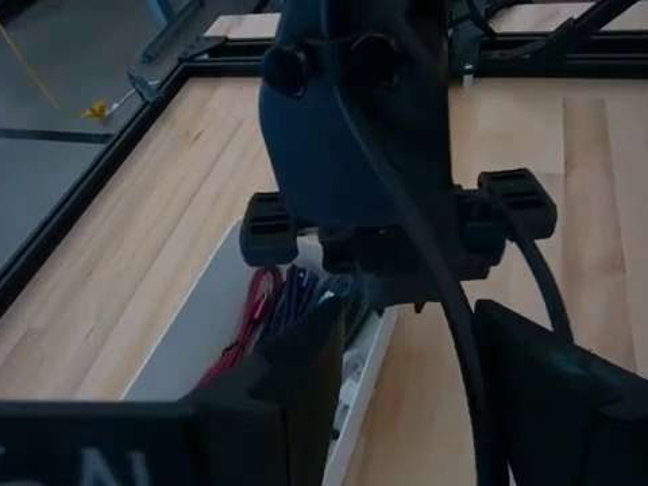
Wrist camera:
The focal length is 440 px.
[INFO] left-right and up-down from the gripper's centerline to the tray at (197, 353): 5.6 inches to the left; 5.0 inches down
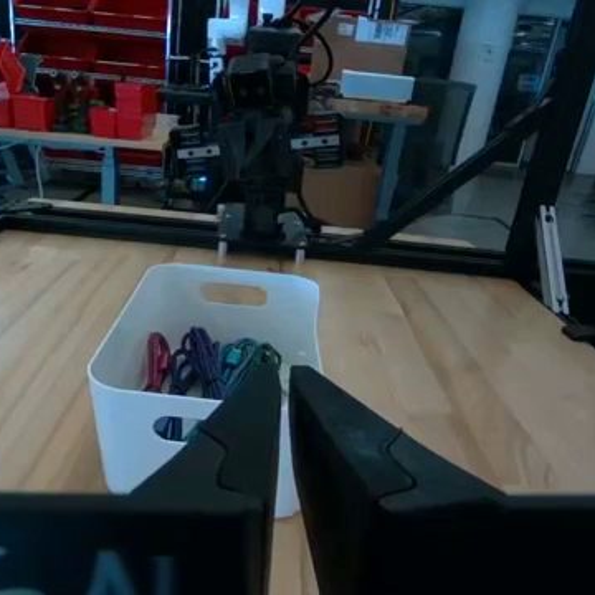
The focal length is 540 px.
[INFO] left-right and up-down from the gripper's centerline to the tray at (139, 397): 2.5 inches to the left; 3.2 inches down
